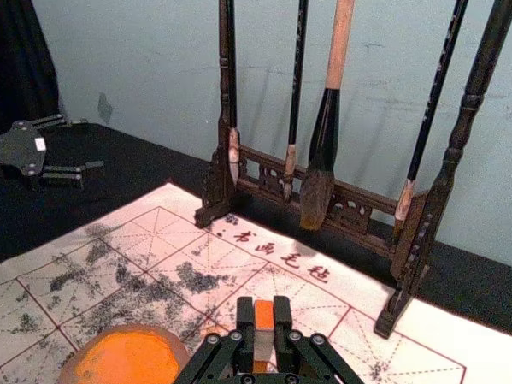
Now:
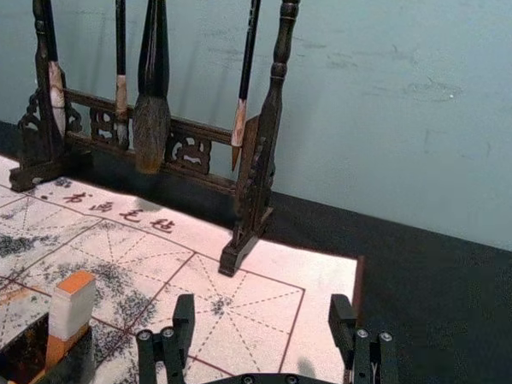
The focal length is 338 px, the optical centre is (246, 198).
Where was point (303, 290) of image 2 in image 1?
[464, 368]
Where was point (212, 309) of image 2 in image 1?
[370, 373]
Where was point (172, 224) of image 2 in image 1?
[327, 273]
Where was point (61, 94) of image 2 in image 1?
[237, 152]
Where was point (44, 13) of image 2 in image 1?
[229, 87]
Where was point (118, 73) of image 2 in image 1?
[289, 142]
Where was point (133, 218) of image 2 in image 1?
[293, 263]
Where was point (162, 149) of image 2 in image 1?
[325, 210]
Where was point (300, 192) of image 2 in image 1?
[458, 242]
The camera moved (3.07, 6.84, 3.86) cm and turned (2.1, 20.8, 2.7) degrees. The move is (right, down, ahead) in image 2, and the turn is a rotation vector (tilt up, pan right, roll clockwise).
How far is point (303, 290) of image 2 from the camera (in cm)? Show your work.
Same point in image 1: (464, 368)
Lens distortion: small
Without the rotation = (464, 368) rotated by (-2.1, -20.8, -2.7) degrees = (327, 351)
Disparity in y = 351 - 290 = 61 px
Pixels from centre = 351 - 198 = 153 px
Depth = (focal length × move down - pixels from centre × move ahead) / disparity = (338 × 6.84 - 153 × 3.86) / 61 = (2311.92 - 590.58) / 61 = 1721.34 / 61 = 28.2 cm
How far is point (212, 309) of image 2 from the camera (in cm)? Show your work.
Same point in image 1: (370, 373)
Lens distortion: small
Without the rotation = (370, 373) rotated by (-2.1, -20.8, -2.7) degrees = (251, 374)
Disparity in y = 374 - 309 = 65 px
Pixels from centre = 374 - 198 = 176 px
Depth = (focal length × move down - pixels from centre × move ahead) / disparity = (338 × 6.84 - 176 × 3.86) / 65 = (2311.92 - 679.36) / 65 = 1632.56 / 65 = 25.1 cm
